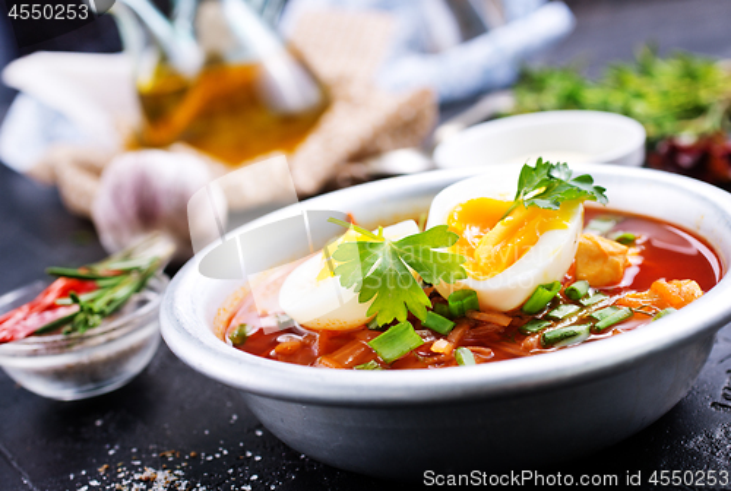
[INFO] the white ceramic bowl at <547, 141> end-to-end length: 10.3 centimeters
[INFO] the boiled egg half at <505, 238> depth value: 30.7 centimeters
[INFO] width of the green onion slice at <396, 342> in scene: 0.9 centimeters
[INFO] the boiled egg half at <505, 238>_width: 4.5 centimeters
[INFO] 3D distance between the white ceramic bowl at <547, 141> and the green onion slice at <396, 342>: 22.4 centimeters
